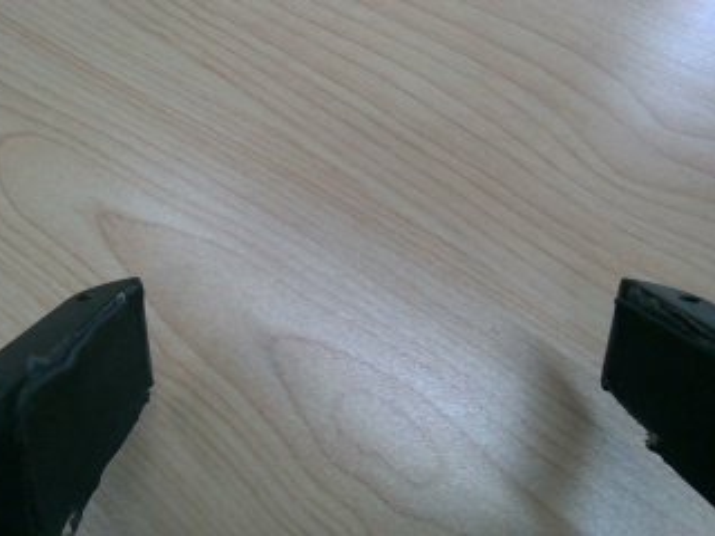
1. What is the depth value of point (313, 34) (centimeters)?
15.6
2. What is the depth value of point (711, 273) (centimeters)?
12.4
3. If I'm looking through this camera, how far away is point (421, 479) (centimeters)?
9.8
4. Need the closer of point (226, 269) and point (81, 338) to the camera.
point (81, 338)
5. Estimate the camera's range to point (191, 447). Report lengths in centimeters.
9.8
